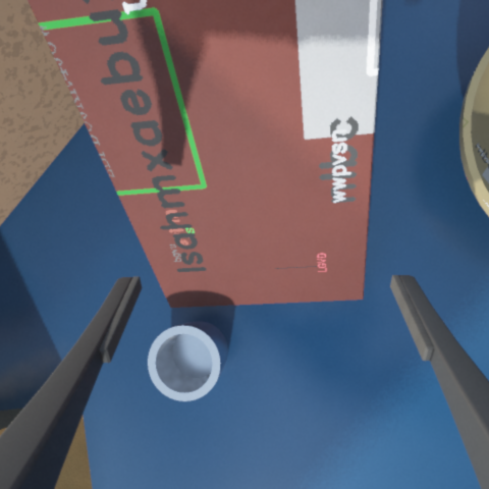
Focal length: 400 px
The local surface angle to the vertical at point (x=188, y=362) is 90 deg.
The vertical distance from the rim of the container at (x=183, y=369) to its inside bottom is 1.9 centimetres.
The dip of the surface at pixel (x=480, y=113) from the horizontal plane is 48 deg.
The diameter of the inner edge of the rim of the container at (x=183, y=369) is 2.7 centimetres.
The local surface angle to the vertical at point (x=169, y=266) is 45 deg.
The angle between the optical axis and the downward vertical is 10 deg.
